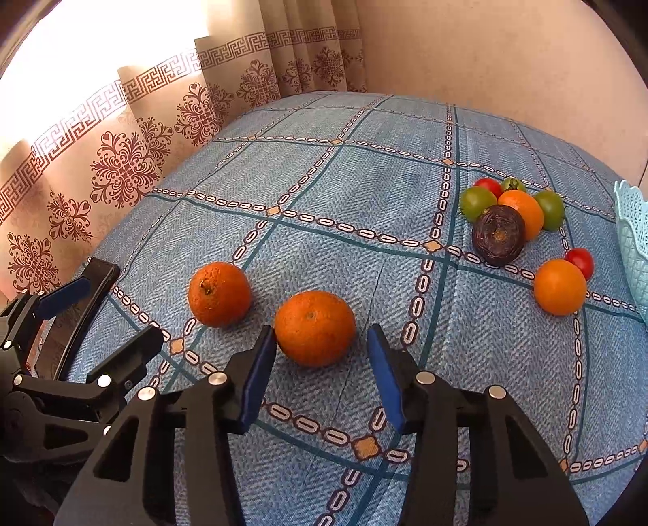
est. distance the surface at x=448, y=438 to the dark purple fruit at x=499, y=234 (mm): 135
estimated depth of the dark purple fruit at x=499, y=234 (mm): 132
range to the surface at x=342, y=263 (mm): 162
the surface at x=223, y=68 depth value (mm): 408
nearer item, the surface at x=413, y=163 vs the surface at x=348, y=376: surface at x=348, y=376
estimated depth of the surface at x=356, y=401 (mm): 109
